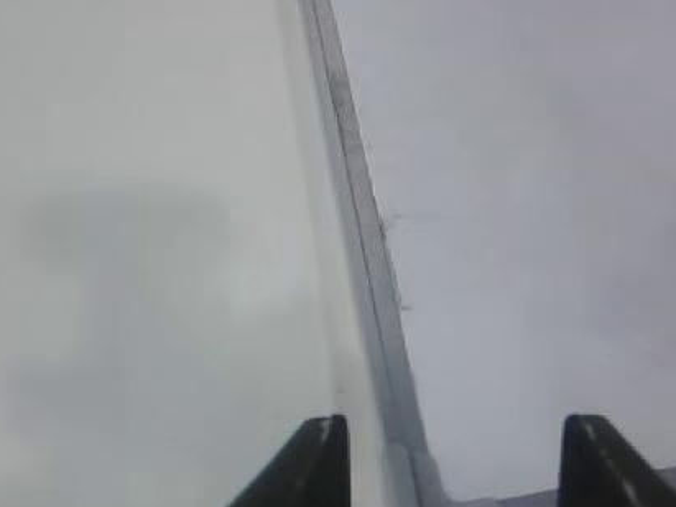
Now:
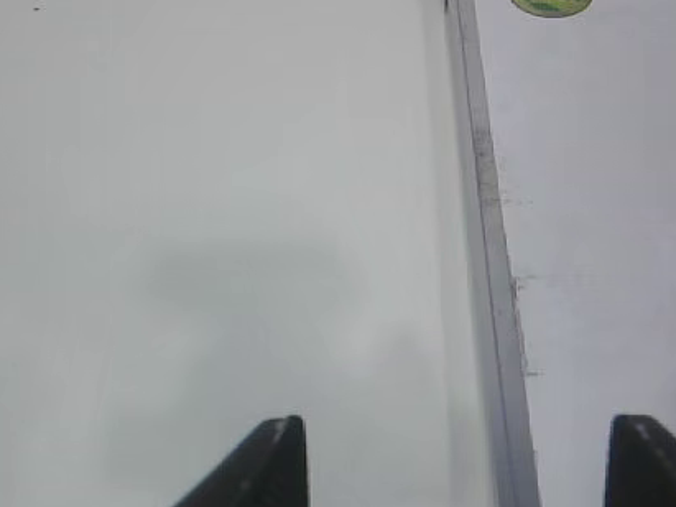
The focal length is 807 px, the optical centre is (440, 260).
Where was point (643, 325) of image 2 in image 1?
[505, 250]
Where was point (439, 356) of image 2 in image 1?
[317, 300]
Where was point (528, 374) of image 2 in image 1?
[403, 308]
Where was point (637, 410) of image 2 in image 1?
[504, 329]
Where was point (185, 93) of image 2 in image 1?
[23, 58]
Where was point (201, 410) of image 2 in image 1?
[81, 379]
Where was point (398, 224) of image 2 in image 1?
[264, 177]
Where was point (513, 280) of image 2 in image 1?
[382, 221]
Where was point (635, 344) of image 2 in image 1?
[499, 269]
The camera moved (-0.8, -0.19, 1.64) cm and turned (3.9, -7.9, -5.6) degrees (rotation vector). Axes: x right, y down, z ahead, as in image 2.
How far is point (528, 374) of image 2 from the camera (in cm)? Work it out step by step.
In image 1: (403, 308)
Lens distortion: small
With the camera's turn undone = (403, 308) rotated by (-3.9, 7.9, 5.6) degrees = (507, 365)
Shift in x = 507 - 528 = -21 px
Pixels from centre = 507 - 440 = 67 px
Depth = (focal length * move right - pixels from centre * move ahead) / shift = (807 * (-0.8) - 67 * 1.64) / (-21) = (-645.6 - 109.88) / (-21) = -755.48 / (-21) = 36.0 cm
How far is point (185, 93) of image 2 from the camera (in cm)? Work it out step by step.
In image 1: (23, 58)
Lens distortion: small
With the camera's turn undone = (23, 58) rotated by (-3.9, 7.9, 5.6) degrees = (177, 94)
Shift in x = 177 - 185 = -8 px, too small to triangulate
Depth ≈ 47.6 cm
